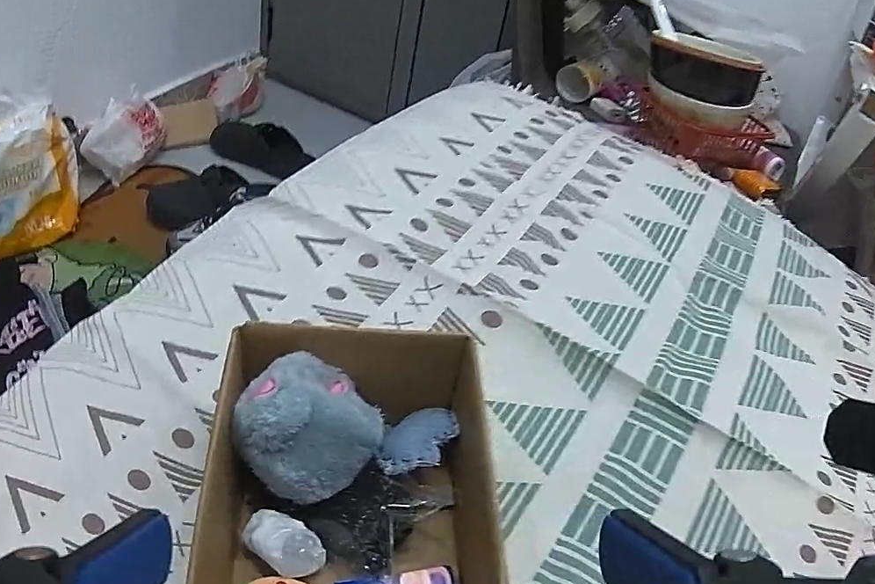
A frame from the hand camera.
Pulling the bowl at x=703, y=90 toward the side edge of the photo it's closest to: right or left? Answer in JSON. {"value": "right"}
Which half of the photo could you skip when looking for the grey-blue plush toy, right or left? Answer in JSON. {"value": "right"}
